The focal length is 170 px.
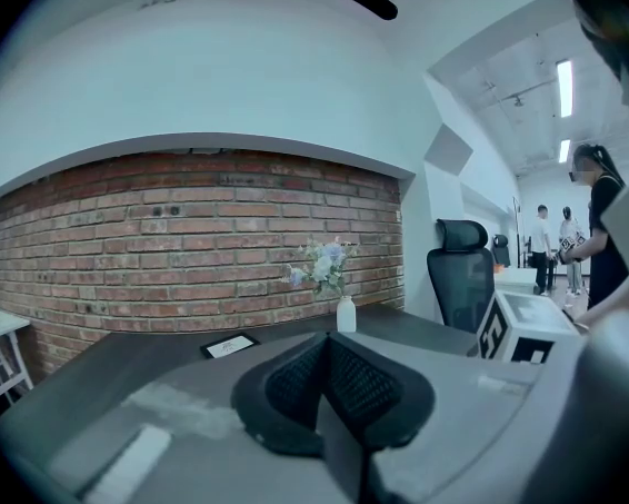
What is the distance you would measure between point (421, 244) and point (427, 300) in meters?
0.293

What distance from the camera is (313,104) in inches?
20.59

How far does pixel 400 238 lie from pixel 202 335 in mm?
999

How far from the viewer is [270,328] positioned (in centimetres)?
57.2

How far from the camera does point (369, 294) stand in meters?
0.776

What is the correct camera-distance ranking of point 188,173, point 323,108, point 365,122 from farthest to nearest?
1. point 365,122
2. point 323,108
3. point 188,173

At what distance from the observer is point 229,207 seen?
21.93 inches

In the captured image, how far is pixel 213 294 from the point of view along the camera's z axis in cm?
53.7

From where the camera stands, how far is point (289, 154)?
24.87 inches

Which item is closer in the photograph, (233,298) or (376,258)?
(233,298)

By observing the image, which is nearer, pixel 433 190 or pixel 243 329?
pixel 243 329

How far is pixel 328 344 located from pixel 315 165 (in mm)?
721

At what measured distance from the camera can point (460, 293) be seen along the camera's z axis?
59.3cm

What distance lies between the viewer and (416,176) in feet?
2.410

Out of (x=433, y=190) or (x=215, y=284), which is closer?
(x=215, y=284)

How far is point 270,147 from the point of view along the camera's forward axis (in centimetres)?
53.3

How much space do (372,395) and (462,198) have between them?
1444mm

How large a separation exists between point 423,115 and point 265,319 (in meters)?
1.215

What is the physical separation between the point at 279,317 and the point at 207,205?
19.44 inches

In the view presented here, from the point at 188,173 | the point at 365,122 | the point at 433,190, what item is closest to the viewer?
the point at 188,173

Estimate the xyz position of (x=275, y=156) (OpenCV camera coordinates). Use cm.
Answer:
(-16.2, -38.6, 61.1)

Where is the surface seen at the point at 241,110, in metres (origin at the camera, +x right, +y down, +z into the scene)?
(-0.248, -0.470, 0.432)

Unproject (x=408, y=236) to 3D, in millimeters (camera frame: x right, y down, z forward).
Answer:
(506, -81, 827)
